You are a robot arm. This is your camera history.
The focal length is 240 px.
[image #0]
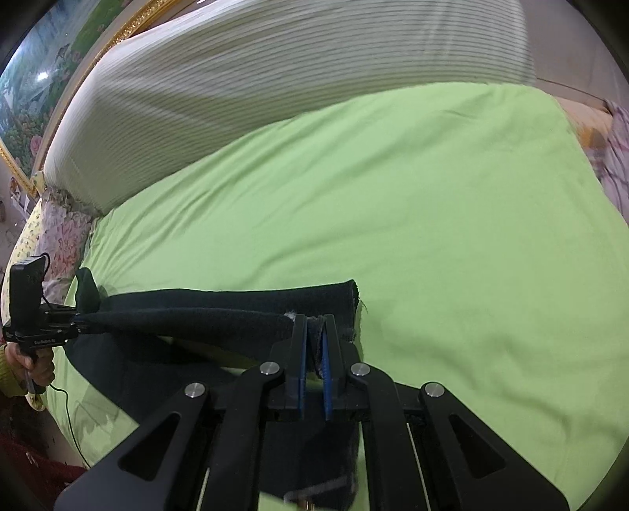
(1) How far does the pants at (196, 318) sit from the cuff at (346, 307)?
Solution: 108 millimeters
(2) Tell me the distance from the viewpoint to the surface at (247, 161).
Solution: 340 millimeters
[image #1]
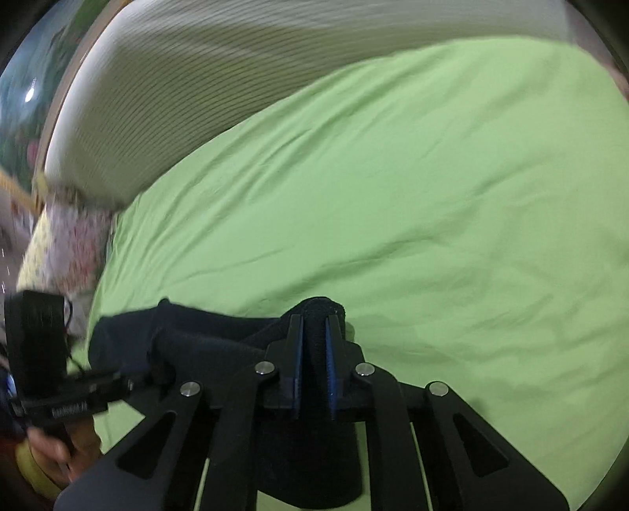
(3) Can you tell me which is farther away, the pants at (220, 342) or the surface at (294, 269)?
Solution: the surface at (294, 269)
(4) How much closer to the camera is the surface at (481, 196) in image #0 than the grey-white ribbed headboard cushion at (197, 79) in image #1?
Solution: 81 millimeters
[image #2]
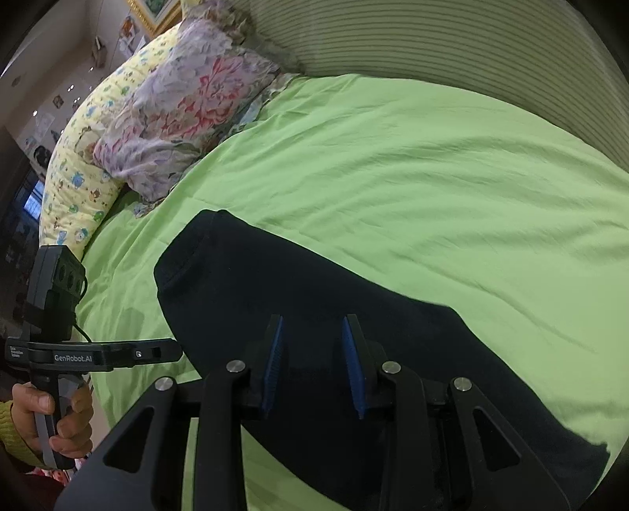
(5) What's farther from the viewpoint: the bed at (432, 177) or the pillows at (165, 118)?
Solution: the pillows
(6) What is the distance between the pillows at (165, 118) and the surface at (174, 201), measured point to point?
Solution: 174 millimeters
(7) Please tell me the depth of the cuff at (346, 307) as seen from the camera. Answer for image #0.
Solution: 163 millimeters
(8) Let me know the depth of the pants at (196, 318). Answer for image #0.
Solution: 156 millimeters
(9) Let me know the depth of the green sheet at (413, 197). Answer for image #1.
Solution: 158 millimeters
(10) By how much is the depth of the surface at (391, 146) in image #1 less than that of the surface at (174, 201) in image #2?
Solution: 116 millimeters
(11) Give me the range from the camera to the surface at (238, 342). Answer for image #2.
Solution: 167 millimeters
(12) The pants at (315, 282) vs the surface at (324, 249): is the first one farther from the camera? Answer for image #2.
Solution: no
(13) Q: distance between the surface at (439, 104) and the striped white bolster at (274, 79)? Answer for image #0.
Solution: 240 millimeters
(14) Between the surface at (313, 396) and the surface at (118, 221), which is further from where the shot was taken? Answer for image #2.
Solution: the surface at (118, 221)
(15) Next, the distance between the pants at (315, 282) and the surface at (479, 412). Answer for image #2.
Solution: 136 millimeters
